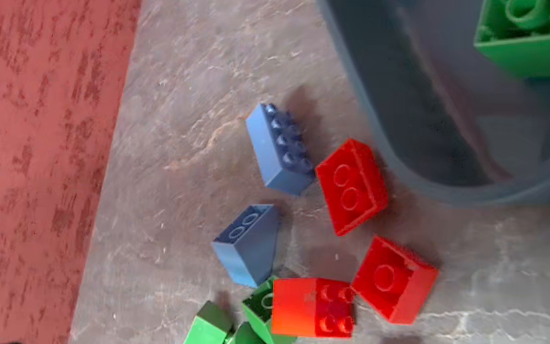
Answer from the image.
Between pixel (523, 85) and pixel (456, 19), the one that lies farther from the camera is pixel (456, 19).
The depth of pixel (34, 3) exceeds that of pixel (311, 179) by thirty-five centimetres.
The photo places pixel (252, 283) at a depth of thirty-three centimetres.
Pixel (494, 214) is at a depth of twenty-two centimetres.
The z-distance from the camera to pixel (141, 87) is sixty-four centimetres.
Pixel (311, 179) and pixel (494, 214) sit about thirteen centimetres from each other.
